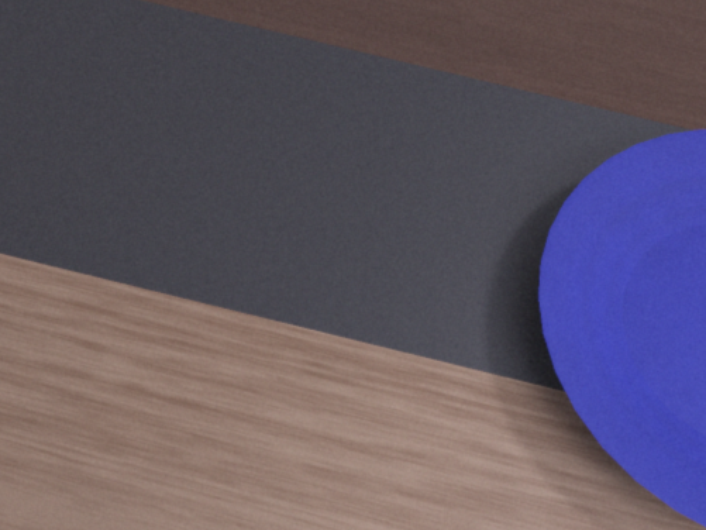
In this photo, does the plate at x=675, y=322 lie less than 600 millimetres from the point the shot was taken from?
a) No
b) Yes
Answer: b)
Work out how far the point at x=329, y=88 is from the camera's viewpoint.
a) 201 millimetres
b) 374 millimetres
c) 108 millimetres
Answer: b)
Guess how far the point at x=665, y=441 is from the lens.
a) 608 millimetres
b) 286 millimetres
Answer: b)
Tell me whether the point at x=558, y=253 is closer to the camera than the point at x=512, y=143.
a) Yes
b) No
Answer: a)
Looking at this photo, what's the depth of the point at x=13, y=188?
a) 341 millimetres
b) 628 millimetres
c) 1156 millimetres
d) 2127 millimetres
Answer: a)
